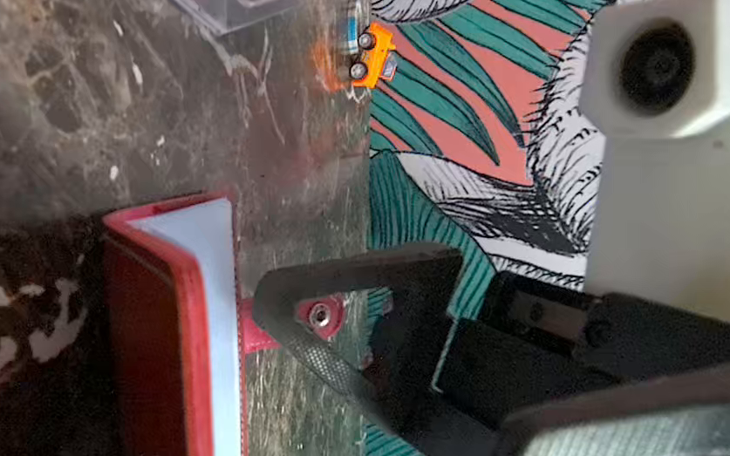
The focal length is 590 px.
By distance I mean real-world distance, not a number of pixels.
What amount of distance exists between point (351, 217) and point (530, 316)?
0.336 meters

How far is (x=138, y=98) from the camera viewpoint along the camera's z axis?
155 millimetres

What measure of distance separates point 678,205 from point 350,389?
0.340 feet

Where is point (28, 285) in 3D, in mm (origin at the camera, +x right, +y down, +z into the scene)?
(-66, 10, 104)

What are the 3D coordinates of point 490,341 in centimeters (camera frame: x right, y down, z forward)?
(4.0, 3.7, 21.4)

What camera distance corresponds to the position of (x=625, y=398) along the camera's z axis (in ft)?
0.365

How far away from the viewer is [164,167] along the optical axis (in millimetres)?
169

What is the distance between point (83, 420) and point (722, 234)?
0.545 feet

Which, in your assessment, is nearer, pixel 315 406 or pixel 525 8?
pixel 315 406

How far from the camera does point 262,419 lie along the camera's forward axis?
26.6cm

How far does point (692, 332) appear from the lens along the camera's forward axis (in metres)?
0.165

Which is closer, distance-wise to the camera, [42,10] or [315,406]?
[42,10]

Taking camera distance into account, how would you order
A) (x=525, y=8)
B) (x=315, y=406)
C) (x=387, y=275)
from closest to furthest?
1. (x=387, y=275)
2. (x=315, y=406)
3. (x=525, y=8)

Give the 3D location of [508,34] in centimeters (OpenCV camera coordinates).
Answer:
(14.1, -19.1, 73.5)

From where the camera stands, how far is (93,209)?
130 mm

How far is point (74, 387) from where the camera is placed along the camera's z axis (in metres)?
0.117

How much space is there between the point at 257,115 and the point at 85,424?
6.61 inches

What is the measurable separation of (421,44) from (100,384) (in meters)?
0.669

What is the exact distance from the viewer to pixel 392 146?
747mm

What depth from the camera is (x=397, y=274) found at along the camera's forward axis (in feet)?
0.676

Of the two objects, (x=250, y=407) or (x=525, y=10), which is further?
(x=525, y=10)

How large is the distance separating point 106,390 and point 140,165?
0.059m

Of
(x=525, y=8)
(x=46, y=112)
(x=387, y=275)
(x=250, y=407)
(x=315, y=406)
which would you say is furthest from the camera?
(x=525, y=8)
